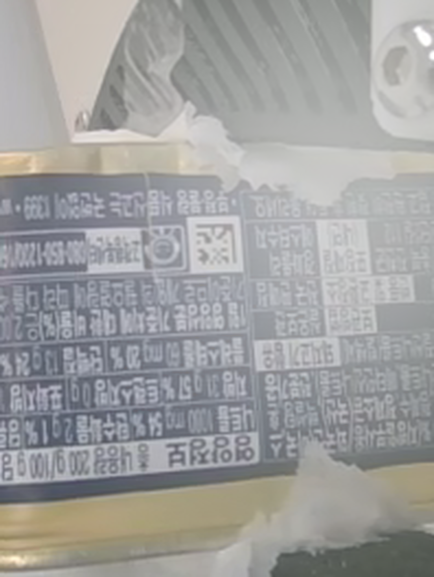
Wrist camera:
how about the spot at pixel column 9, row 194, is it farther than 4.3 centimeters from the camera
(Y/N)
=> Y
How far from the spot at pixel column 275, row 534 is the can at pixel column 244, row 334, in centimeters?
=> 2.3 centimeters
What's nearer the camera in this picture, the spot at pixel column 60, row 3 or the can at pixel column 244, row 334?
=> The can at pixel column 244, row 334
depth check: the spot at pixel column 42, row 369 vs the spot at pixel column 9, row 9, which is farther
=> The spot at pixel column 9, row 9
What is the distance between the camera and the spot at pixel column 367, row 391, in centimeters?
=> 10.6 centimeters
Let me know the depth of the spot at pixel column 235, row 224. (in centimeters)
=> 10.3 centimeters
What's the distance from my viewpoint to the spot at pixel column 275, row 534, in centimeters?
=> 9.8 centimeters
